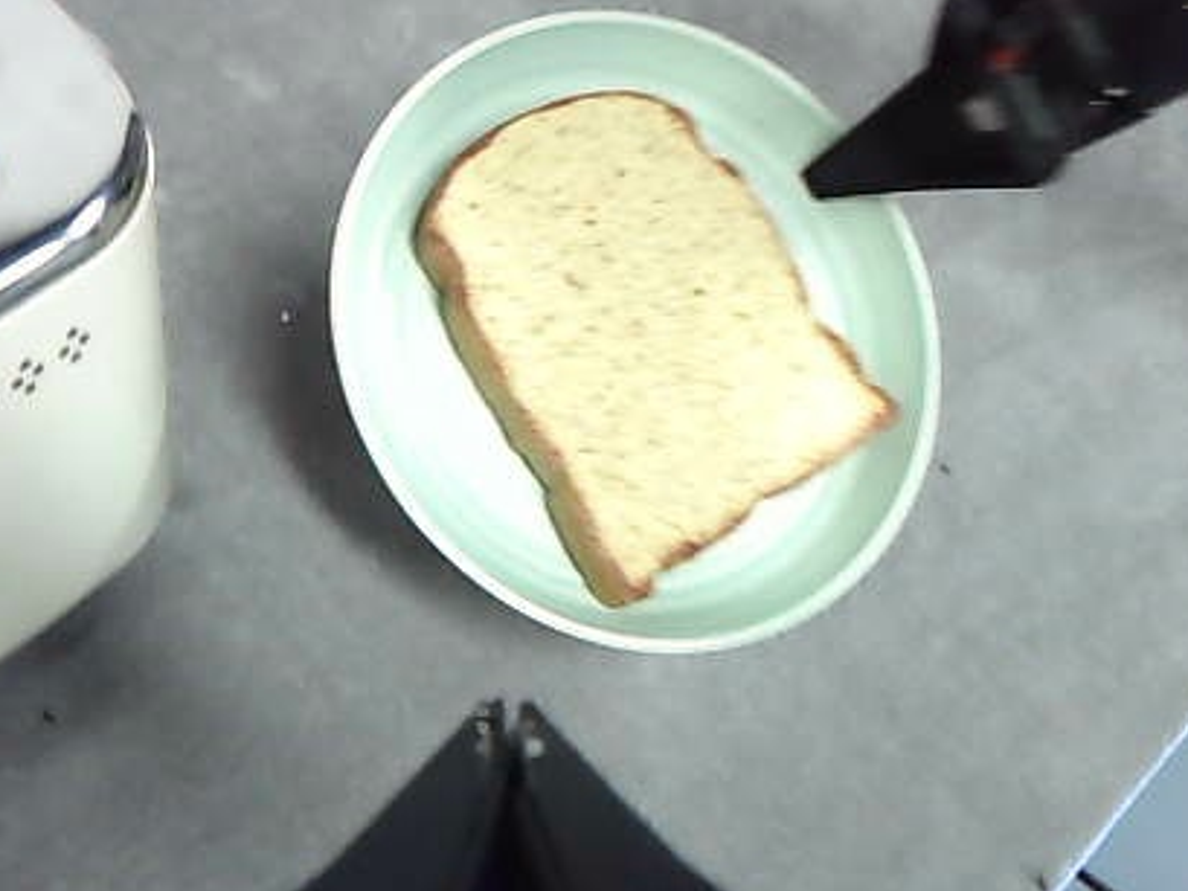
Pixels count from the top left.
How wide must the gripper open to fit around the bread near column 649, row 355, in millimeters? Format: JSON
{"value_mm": 120}
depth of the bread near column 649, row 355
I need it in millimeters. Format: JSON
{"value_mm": 444}
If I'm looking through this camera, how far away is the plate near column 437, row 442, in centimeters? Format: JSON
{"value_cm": 45.4}
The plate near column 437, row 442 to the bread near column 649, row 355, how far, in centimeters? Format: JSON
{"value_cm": 7.8}
